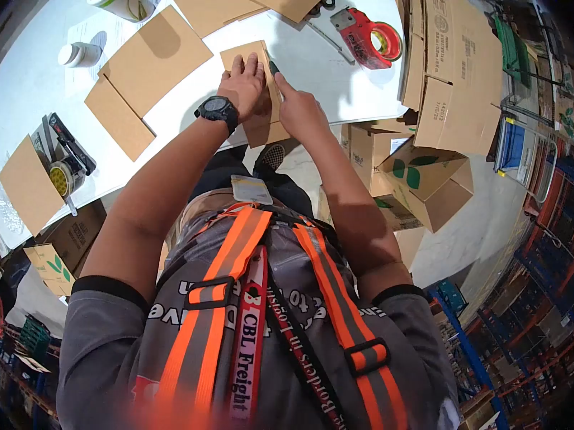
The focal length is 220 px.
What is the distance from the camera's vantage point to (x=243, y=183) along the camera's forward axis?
1.344 ft

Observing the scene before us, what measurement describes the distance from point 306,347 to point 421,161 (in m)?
0.892

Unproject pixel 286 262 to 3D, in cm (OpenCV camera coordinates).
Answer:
(0.0, 5.6, 25.3)

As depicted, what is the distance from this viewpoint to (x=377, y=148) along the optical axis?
33.78 inches

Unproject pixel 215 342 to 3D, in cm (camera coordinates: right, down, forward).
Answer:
(-5.1, 9.2, 13.3)

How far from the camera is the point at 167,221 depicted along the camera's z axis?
24.2cm

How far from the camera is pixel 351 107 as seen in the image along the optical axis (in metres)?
0.444

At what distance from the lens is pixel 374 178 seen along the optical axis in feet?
3.109

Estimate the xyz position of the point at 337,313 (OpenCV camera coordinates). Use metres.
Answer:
(0.050, 0.098, 0.199)

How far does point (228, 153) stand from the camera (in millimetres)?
731

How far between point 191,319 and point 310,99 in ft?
1.074

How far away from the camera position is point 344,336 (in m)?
0.179

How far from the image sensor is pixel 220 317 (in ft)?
0.488

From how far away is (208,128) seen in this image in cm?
27.4

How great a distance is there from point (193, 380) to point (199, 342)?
1.24 inches
